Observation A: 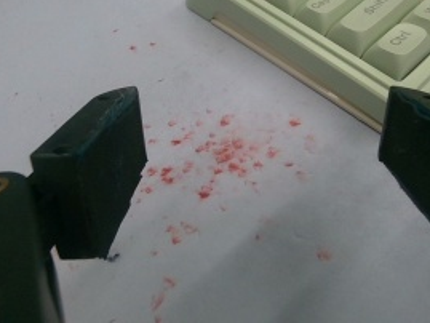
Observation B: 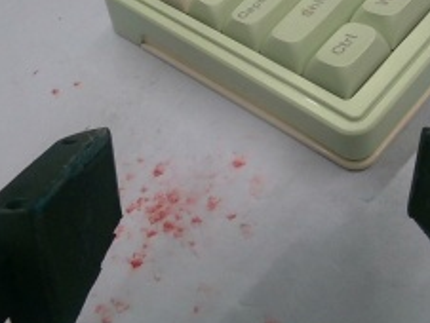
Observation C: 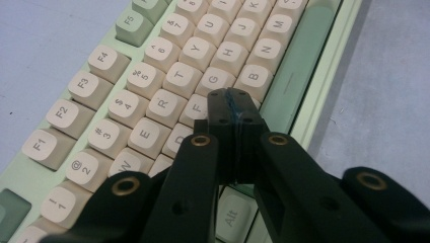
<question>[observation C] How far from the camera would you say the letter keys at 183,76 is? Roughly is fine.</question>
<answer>Around 0.12 m.</answer>
